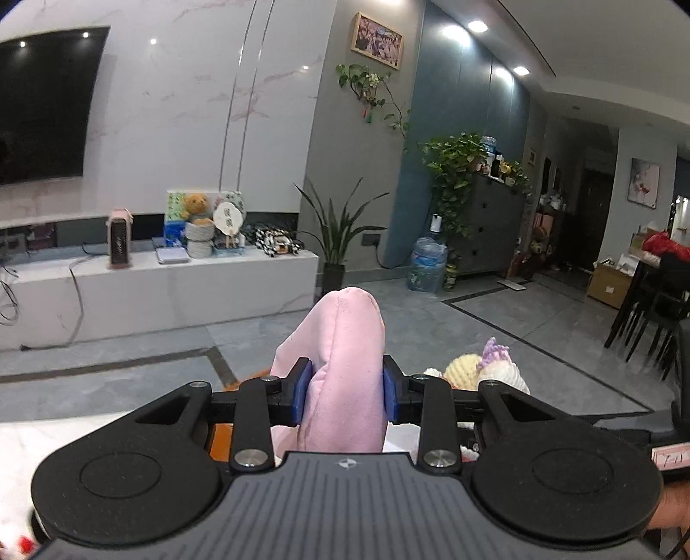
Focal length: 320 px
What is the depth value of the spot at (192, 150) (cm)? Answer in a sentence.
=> The spot at (192, 150) sits 130.3 centimeters from the camera.
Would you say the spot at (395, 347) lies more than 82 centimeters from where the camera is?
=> yep
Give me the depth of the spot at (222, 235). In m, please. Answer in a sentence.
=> Measured from the camera, the spot at (222, 235) is 1.451 meters away.
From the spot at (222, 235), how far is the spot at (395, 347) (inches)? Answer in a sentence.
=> From the spot at (222, 235) to the spot at (395, 347) it is 38.7 inches.
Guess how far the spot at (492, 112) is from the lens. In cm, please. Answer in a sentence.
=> From the viewpoint of this photo, the spot at (492, 112) is 259.5 centimeters away.
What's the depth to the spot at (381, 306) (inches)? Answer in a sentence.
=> The spot at (381, 306) sits 76.7 inches from the camera.
